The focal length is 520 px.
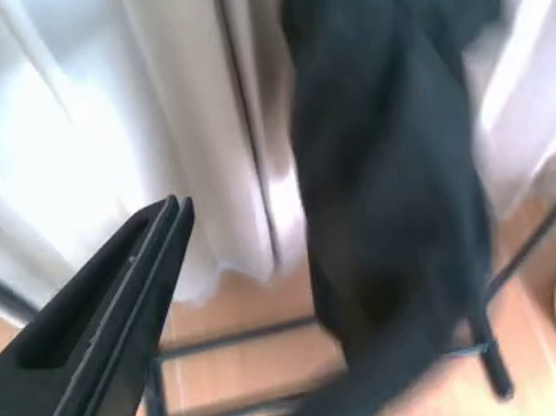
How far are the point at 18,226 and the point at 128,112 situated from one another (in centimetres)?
36.6

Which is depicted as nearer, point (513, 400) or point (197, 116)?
point (197, 116)

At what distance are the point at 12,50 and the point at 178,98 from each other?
0.218 m

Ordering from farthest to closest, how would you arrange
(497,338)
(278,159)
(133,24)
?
(497,338), (278,159), (133,24)

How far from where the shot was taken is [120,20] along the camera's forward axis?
26.21 inches

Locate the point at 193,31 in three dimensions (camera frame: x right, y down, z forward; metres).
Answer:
(-0.105, -0.225, 0.698)

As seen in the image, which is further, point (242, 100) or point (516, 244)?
point (516, 244)

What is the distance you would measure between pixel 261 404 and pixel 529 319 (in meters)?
0.699

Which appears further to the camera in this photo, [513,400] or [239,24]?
[513,400]

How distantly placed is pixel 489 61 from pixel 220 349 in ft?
2.927

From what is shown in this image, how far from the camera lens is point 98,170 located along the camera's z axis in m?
0.898

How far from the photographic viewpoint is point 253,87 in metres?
0.804

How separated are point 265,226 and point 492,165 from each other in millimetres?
570

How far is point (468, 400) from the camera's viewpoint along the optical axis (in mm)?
1161

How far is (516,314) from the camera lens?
126.2 cm

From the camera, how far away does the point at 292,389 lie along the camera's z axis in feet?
3.996

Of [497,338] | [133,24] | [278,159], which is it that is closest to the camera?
[133,24]

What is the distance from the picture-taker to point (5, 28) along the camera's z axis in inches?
25.26

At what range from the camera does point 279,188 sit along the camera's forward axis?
1056mm

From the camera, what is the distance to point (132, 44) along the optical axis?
699 mm

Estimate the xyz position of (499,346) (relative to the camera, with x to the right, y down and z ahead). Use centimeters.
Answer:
(54.7, 34.4, 122.0)

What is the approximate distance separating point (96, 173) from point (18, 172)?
11.2 centimetres

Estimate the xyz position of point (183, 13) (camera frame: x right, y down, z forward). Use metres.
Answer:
(-0.113, -0.238, 0.672)
